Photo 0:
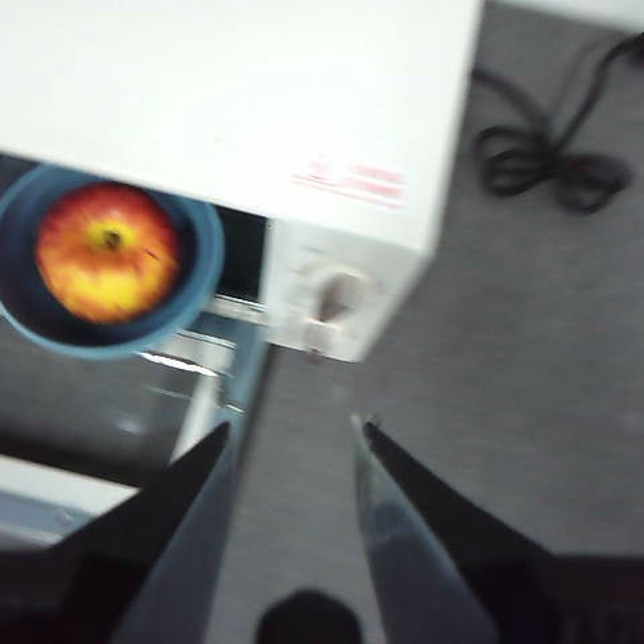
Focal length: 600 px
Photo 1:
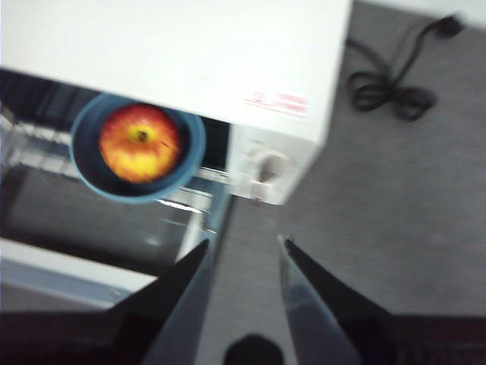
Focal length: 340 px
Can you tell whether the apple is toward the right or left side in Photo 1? left
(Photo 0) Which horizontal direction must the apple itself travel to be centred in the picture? right
